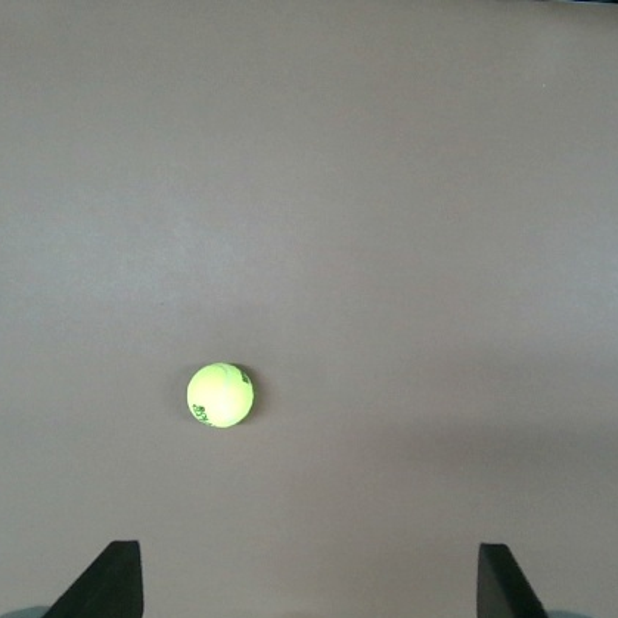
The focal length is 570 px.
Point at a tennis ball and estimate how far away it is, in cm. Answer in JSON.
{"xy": [220, 394], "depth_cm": 58.6}
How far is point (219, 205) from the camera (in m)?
0.62
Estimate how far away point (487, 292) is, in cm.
62.9
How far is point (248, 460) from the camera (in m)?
0.65
